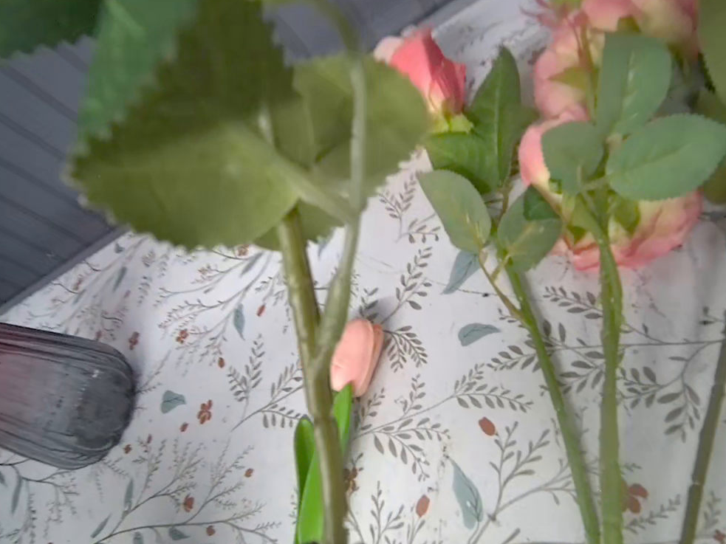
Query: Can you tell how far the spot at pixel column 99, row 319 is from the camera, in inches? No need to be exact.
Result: 20 inches
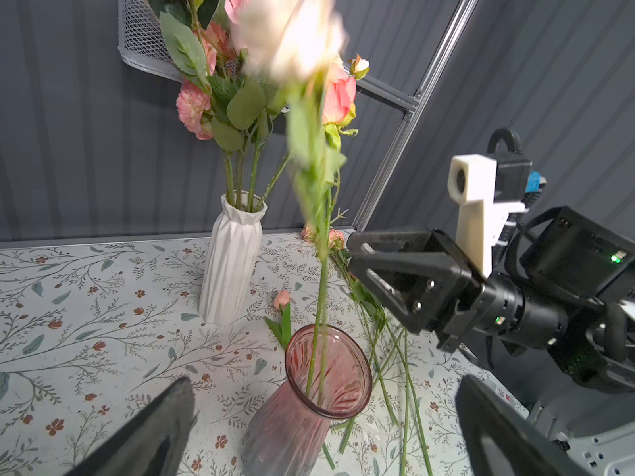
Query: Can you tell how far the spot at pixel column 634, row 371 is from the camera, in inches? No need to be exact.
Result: 9 inches
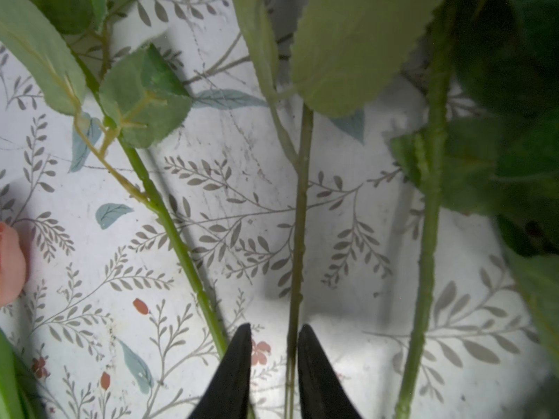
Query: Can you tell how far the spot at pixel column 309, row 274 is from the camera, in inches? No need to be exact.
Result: 4 inches
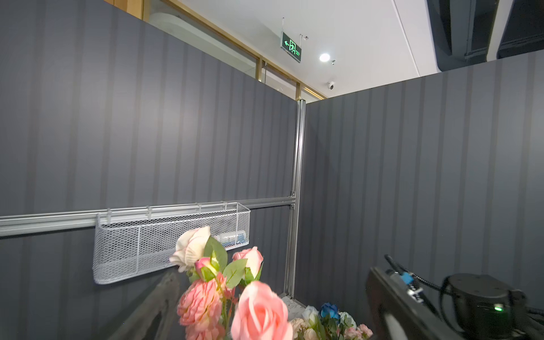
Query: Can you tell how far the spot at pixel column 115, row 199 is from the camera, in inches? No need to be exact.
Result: 19 inches
